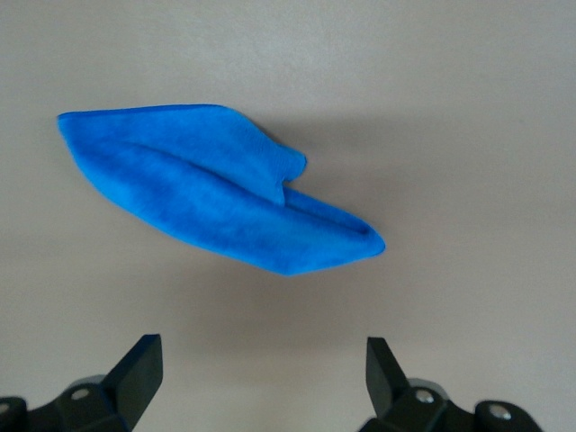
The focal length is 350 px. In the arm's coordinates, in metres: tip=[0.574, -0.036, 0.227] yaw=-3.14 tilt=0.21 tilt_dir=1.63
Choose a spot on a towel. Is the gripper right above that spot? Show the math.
Towel: at (193, 170)
Where the gripper would land: (274, 211)
Offset right in the picture ≈ -0.081 m
Offset up in the picture ≈ 0.043 m
Picture right, in the arm's axes = (cos(yaw), sin(yaw)) = (cos(-3.14), sin(-3.14)) = (-1.000, -0.002)
Picture up, in the arm's axes = (-sin(yaw), cos(yaw)) = (0.002, -1.000)
Move = offset right × picture right + offset up × picture up = -0.081 × (-1.000, -0.002) + 0.043 × (0.002, -1.000) = (0.081, -0.043) m
New position = tip + move = (0.574, -0.036) + (0.081, -0.043) = (0.655, -0.079) m
Distance to move = √(0.081² + (-0.043)²) = 0.092 m
Lined up (within 0.02 m)? 0.092 ≥ 0.02, so no
